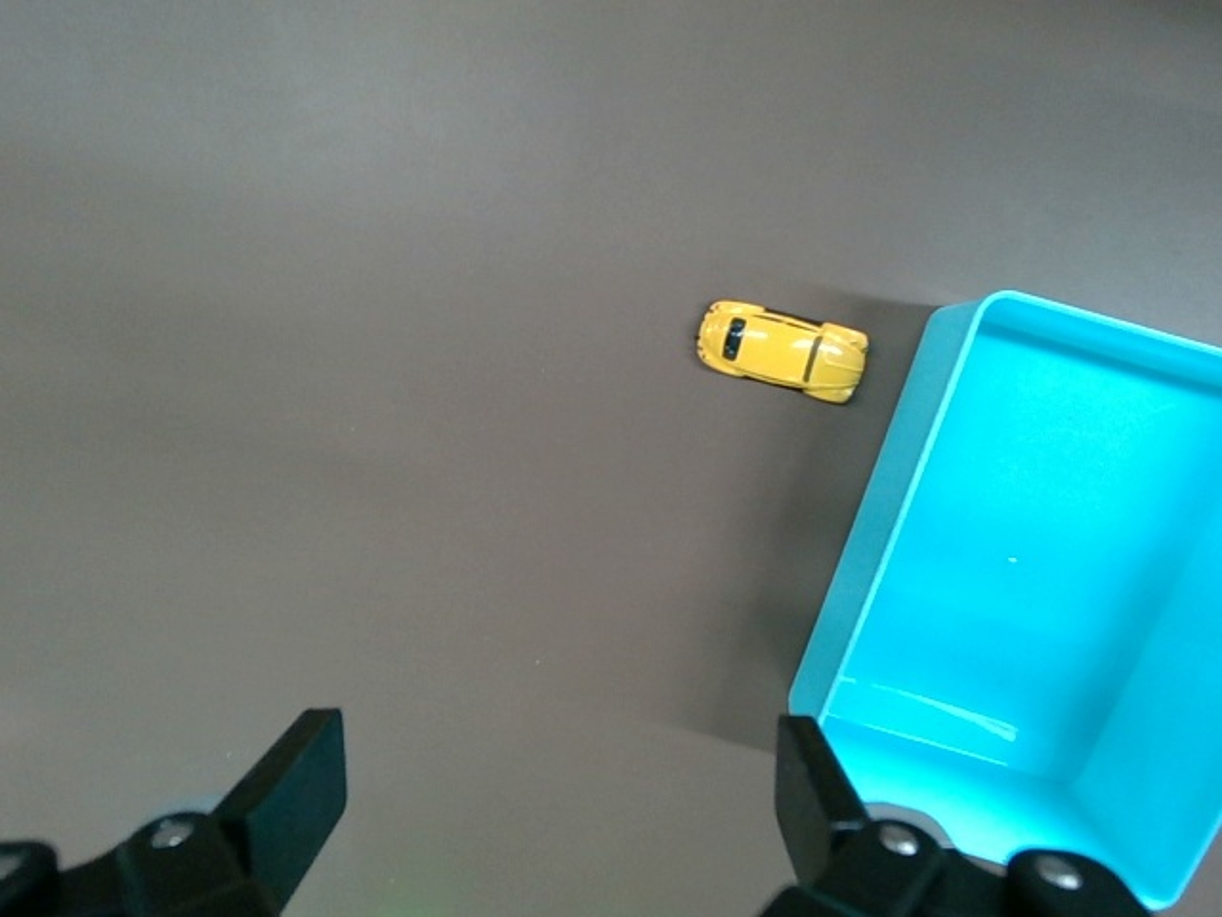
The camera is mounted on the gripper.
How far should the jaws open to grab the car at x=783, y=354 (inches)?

around 1.7 inches

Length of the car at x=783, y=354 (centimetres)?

around 10.9 centimetres

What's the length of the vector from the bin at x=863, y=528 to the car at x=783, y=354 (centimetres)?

around 12.1 centimetres

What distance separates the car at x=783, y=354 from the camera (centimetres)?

around 45.6 centimetres

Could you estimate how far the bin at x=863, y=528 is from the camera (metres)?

around 0.466 metres

